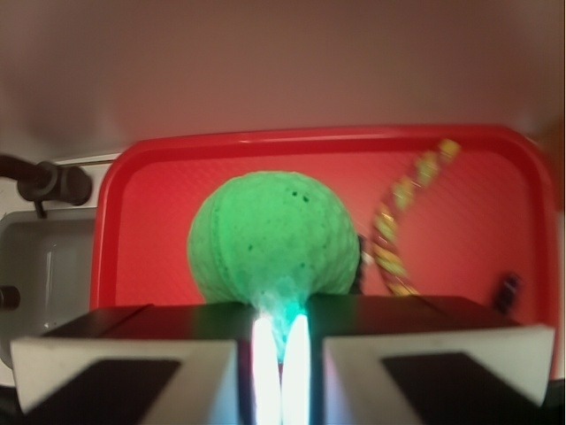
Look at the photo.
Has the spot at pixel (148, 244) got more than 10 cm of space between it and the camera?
yes
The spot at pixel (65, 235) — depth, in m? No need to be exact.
I'd estimate 0.33 m.
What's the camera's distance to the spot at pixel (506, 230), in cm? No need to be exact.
Depth: 24 cm.
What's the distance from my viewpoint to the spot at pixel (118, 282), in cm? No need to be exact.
It's about 29 cm away.
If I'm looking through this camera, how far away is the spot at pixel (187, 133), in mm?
About 299 mm from the camera.
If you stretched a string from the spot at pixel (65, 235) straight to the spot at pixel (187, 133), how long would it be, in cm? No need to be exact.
19 cm or so.
